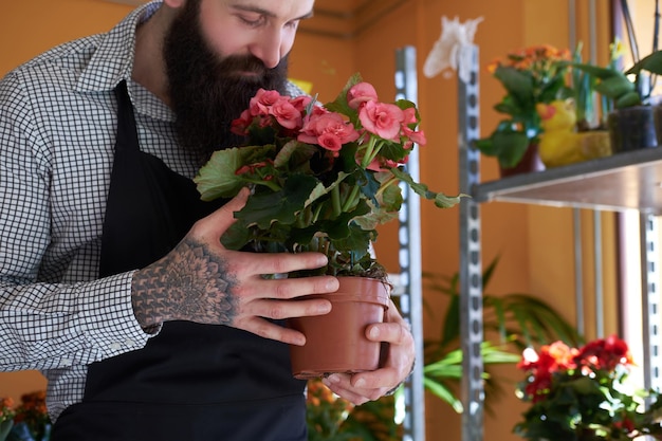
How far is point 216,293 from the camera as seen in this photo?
123cm

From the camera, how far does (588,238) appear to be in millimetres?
3717

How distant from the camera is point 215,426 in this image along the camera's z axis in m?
1.42

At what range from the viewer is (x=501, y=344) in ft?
12.5

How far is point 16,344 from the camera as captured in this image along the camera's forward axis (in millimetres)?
1336

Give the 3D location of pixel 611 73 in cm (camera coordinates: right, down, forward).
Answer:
(63, -33, 201)

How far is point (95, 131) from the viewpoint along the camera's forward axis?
4.99ft

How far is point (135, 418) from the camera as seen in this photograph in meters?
1.40

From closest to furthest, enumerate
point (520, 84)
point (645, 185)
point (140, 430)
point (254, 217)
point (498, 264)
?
1. point (254, 217)
2. point (140, 430)
3. point (645, 185)
4. point (520, 84)
5. point (498, 264)

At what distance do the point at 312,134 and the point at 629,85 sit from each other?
1048 mm

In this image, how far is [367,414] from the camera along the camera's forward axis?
451 cm

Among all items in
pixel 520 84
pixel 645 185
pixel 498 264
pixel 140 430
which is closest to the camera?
pixel 140 430

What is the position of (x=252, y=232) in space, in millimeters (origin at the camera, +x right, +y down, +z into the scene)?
(-108, 16, 1232)

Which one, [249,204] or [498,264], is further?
[498,264]

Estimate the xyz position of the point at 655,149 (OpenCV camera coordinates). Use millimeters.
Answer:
(608, -133, 1689)

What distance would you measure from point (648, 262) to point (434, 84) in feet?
8.45

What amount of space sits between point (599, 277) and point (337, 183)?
268cm

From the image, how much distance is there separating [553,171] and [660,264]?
1.66 metres

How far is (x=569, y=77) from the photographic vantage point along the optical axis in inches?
147

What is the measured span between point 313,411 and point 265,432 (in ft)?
6.06

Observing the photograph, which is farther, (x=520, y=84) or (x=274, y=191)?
(x=520, y=84)

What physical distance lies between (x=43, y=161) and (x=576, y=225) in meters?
2.73

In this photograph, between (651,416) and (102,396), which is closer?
(102,396)
